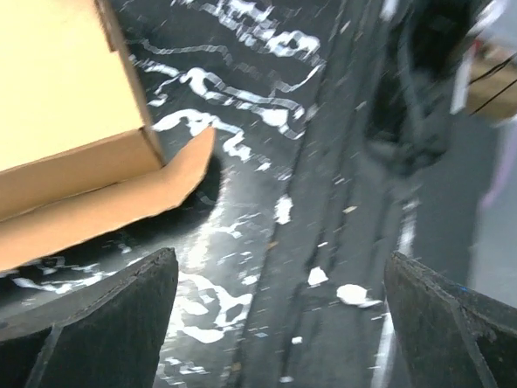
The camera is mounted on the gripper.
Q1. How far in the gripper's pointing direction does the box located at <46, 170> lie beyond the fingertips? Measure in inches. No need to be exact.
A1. Only counting the approach direction, the box located at <46, 170> is forward of the fingertip plane by 3 in.

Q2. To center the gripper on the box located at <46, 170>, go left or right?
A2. In the photo, the box located at <46, 170> is found to the left of the gripper.

